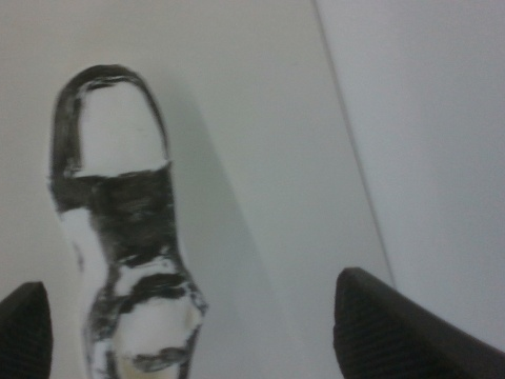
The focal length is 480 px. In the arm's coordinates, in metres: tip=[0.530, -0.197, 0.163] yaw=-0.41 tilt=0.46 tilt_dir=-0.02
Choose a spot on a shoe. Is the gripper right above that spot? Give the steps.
Shoe: at (124, 232)
Where the gripper would land: (115, 229)
Offset right in the picture ≈ 0.004 m
Offset up in the picture ≈ -0.002 m
Picture right, in the arm's axes = (cos(yaw), sin(yaw)) = (cos(-0.41), sin(-0.41)) = (0.917, -0.399)
Picture up, in the arm's axes = (-sin(yaw), cos(yaw)) = (0.399, 0.917)
Move = offset right × picture right + offset up × picture up = 0.004 × (0.917, -0.399) + (-0.002) × (0.399, 0.917) = (0.003, -0.003) m
Goal = tip + move = (0.530, -0.197) + (0.003, -0.003) = (0.533, -0.200) m
Length of the move = √(0.003² + (-0.003)²) = 0.004 m
Lined up (within 0.02 m)? 0.004 < 0.02, so yes
